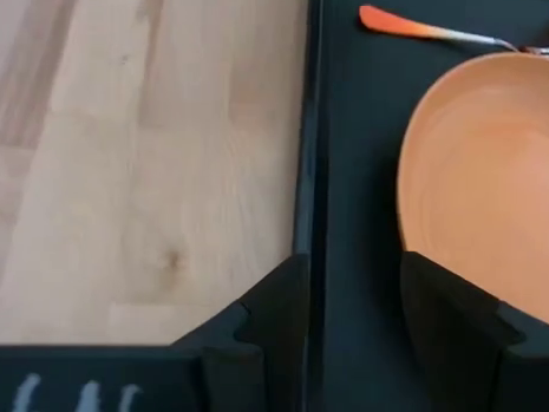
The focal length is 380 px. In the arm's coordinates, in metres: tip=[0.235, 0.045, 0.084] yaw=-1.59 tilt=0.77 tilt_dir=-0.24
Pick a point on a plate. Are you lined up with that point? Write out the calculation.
Plate: pixel (546, 171)
Where the gripper would land if lowered straight down: (299, 306)
Gap right in the image ≈ 0.176 m
Gap up in the image ≈ 0.099 m
Image right, in the arm's axes = (cos(yaw), sin(yaw)) = (cos(-1.59), sin(-1.59)) = (-0.019, -1.000)
Image up, in the arm's axes = (-sin(yaw), cos(yaw)) = (1.000, -0.019)
Move = gap right × image right + gap up × image up = 0.176 × (-0.019, -1.000) + 0.099 × (1.000, -0.019) = (0.096, -0.178) m
Target = tip + move = (0.235, 0.045) + (0.096, -0.178) = (0.331, -0.133) m
Length of the move = √(0.096² + (-0.178)²) = 0.202 m
Lined up (within 0.02 m)? 0.202 ≥ 0.02, so no
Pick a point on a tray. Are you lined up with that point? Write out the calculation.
Tray: pixel (373, 71)
Where the gripper would land if lowered straight down: (299, 306)
Gap right in the image ≈ 0.049 m
Gap up in the image ≈ 0.162 m
Image right, in the arm's axes = (cos(yaw), sin(yaw)) = (cos(-1.59), sin(-1.59)) = (-0.019, -1.000)
Image up, in the arm's axes = (-sin(yaw), cos(yaw)) = (1.000, -0.019)
Move = gap right × image right + gap up × image up = 0.049 × (-0.019, -1.000) + 0.162 × (1.000, -0.019) = (0.161, -0.052) m
Target = tip + move = (0.235, 0.045) + (0.161, -0.052) = (0.396, -0.007) m
Length of the move = √(0.161² + (-0.052)²) = 0.169 m
Lined up (within 0.02 m)? 0.169 ≥ 0.02, so no
